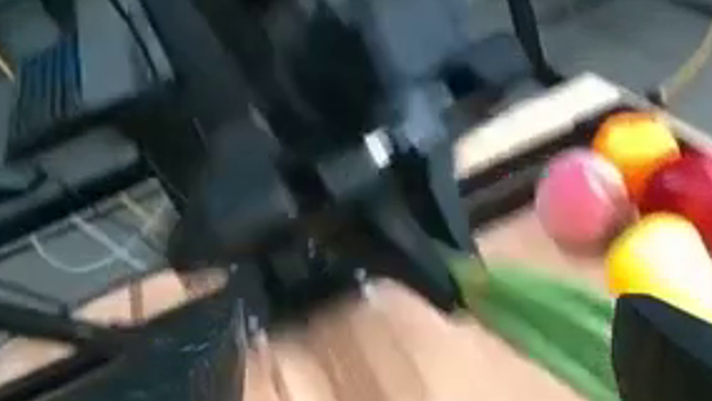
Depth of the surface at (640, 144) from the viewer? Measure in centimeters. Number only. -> 70
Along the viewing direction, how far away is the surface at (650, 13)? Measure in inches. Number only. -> 121
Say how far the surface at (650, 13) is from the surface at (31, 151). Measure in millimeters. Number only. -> 2574
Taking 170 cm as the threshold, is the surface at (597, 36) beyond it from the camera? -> yep
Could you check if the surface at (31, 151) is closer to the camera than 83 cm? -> nope
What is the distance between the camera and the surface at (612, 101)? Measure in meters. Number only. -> 0.85
